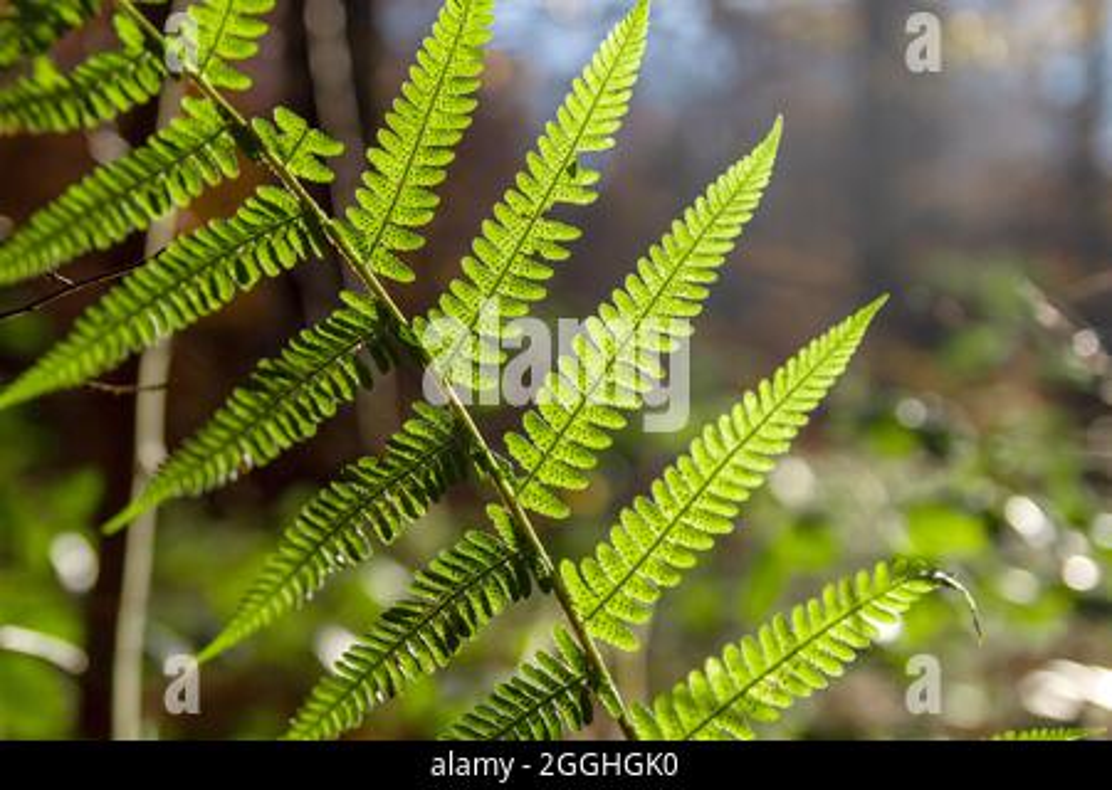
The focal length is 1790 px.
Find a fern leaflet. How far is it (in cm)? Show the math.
Pixel: (631, 339)
Edge pixels: (522, 502), (779, 127)
Span in the image = sqrt((779 - 522)^2 + (502 - 127)^2) = 455 px
Actual span ≈ 10.0 cm
Depth = focal length * actual span / span in the image = 1790 * 10.0 / 455 = 39.3 cm
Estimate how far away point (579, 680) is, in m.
0.397
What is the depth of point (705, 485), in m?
0.400
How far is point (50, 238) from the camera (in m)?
0.370
